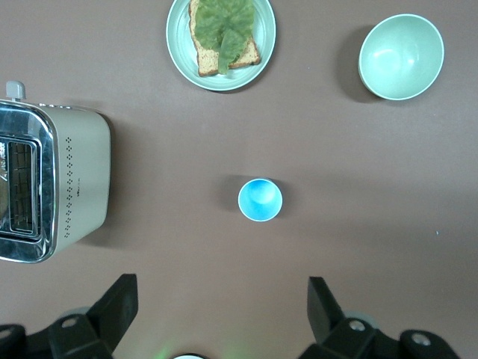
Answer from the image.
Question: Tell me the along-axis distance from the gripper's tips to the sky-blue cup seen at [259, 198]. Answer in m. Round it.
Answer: 0.43m

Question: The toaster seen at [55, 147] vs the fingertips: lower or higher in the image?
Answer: higher

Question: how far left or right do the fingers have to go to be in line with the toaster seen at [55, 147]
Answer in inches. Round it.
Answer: 10in left

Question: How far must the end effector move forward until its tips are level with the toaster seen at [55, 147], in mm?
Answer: 271mm

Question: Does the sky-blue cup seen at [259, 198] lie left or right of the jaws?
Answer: right

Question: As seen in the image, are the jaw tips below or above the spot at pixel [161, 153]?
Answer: below

